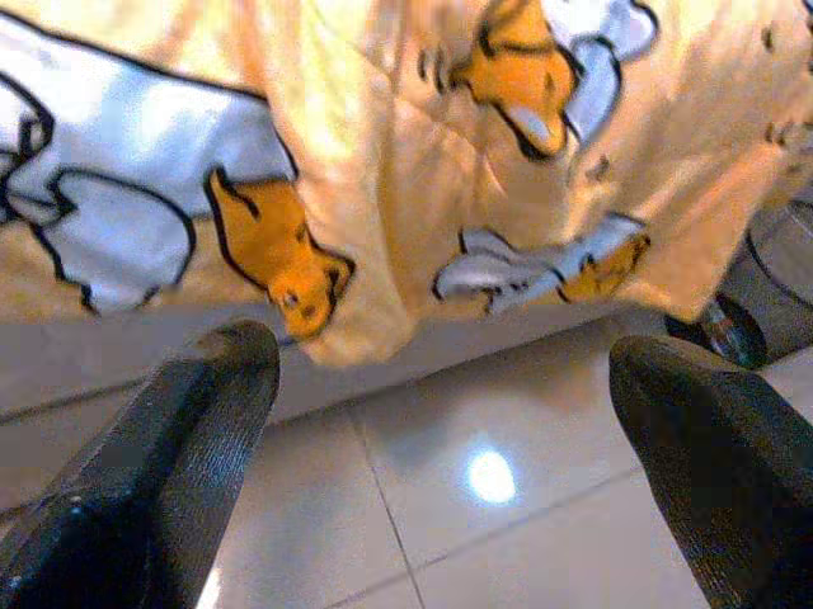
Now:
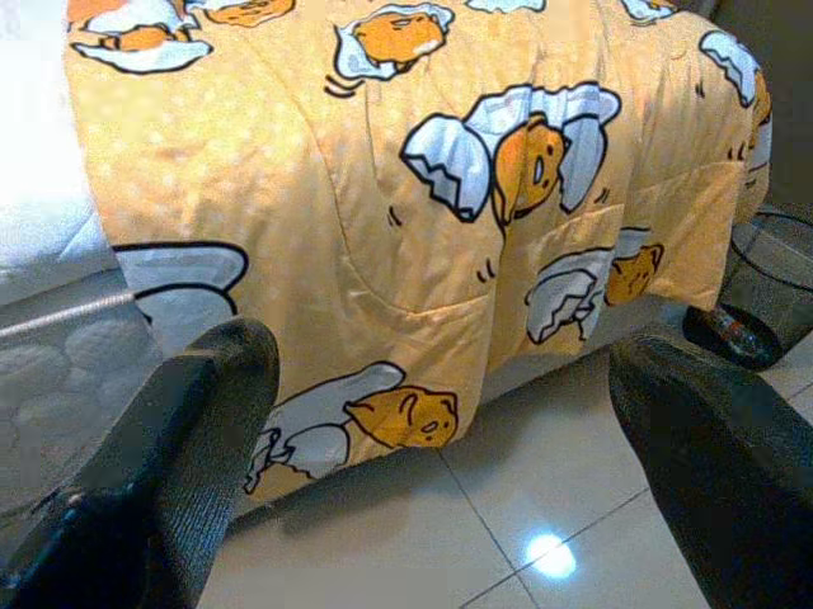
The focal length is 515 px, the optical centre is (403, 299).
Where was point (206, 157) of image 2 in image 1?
out of view
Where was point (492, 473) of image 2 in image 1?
[412, 452]
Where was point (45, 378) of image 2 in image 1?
out of view
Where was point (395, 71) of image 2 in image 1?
out of view
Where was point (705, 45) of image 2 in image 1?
out of view
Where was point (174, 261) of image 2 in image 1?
out of view
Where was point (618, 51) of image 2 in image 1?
out of view
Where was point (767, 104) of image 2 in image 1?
out of view
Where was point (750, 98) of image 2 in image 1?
out of view
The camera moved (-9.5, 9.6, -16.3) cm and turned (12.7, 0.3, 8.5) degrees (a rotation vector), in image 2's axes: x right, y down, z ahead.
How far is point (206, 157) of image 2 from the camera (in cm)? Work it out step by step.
In image 1: out of view, so can't triangulate
Depth by eye ~ 46.2 cm
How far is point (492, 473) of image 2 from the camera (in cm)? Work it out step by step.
In image 1: (412, 452)
Lens distortion: small
With the camera's turn undone = (412, 452) rotated by (-12.7, -0.3, -8.5) degrees = (444, 584)
Shift in y = 584 - 473 = 111 px
Pixels from centre = 584 - 299 = 285 px
Depth = (focal length * move down - pixels from centre * move ahead) / shift = (515 * 9.6 - 285 * (-16.3)) / 111 = (4944 - (-4645.5)) / 111 = 9589.5 / 111 = 86.4 cm
